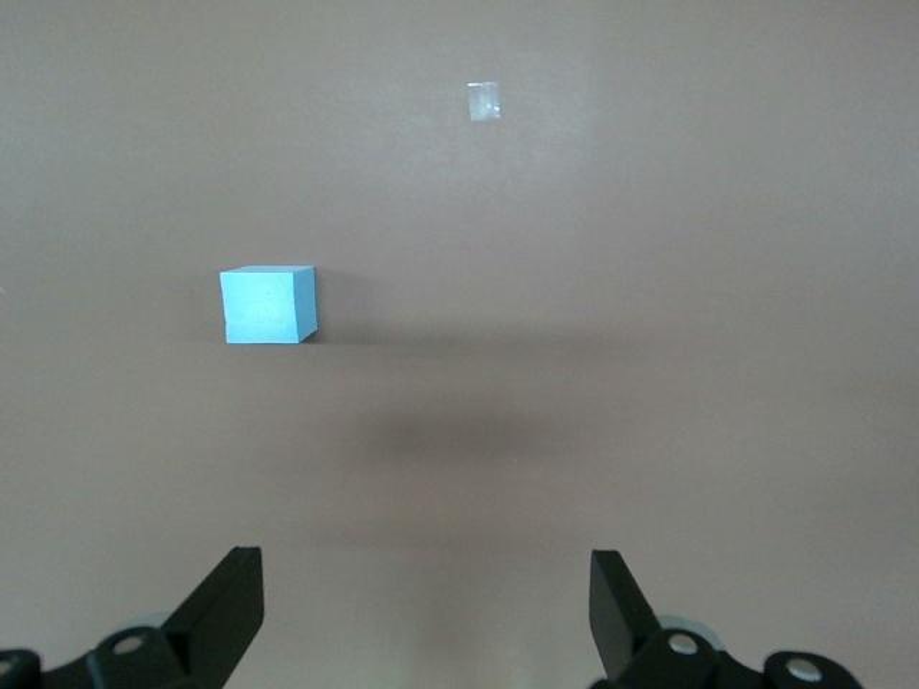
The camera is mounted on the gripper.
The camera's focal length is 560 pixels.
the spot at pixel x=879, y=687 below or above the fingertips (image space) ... below
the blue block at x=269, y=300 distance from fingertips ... 34.7 centimeters
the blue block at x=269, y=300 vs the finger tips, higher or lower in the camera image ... higher
